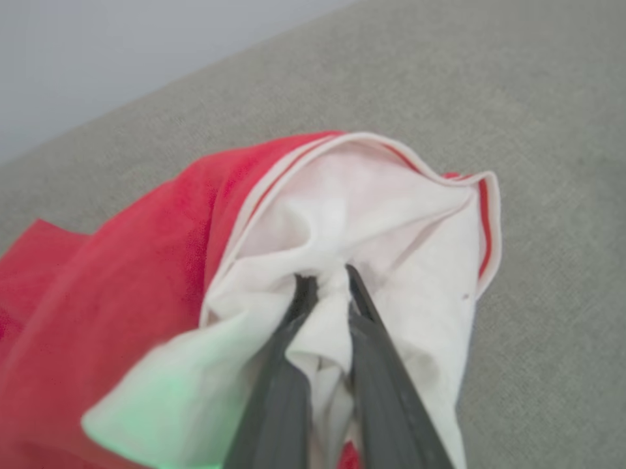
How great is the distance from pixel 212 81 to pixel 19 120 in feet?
0.78

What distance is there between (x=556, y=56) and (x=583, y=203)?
172mm

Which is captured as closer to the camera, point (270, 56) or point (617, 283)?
point (617, 283)

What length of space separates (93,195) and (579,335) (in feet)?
1.14

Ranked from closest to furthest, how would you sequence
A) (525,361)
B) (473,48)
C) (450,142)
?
1. (525,361)
2. (450,142)
3. (473,48)

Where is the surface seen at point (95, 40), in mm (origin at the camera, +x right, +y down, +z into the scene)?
(-236, -210, 341)

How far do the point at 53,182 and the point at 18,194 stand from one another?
0.094ft

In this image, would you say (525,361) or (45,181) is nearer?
(525,361)

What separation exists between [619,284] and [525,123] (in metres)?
0.14

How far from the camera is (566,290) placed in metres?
0.20

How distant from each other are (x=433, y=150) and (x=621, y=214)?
14.6 cm

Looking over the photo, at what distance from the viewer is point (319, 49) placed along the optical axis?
31.1 cm

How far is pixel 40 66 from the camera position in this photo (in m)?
0.33

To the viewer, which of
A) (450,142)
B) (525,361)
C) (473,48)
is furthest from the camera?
(473,48)

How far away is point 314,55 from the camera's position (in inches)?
12.04

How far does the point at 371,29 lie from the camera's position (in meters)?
0.32

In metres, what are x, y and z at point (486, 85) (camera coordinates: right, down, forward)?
(0.154, -0.133, 0.270)

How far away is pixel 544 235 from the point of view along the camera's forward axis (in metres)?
0.21

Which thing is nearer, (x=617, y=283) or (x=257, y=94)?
(x=617, y=283)

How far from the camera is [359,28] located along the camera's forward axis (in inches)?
12.78

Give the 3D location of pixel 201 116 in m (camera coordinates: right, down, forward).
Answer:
(-0.096, -0.102, 0.276)

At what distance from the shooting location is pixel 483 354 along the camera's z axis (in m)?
0.18
